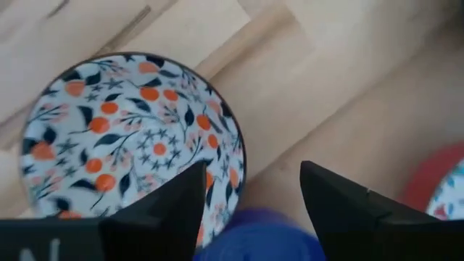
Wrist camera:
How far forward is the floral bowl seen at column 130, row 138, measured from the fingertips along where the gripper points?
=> about 57 millimetres
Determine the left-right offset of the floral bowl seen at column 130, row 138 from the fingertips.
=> 83 millimetres left
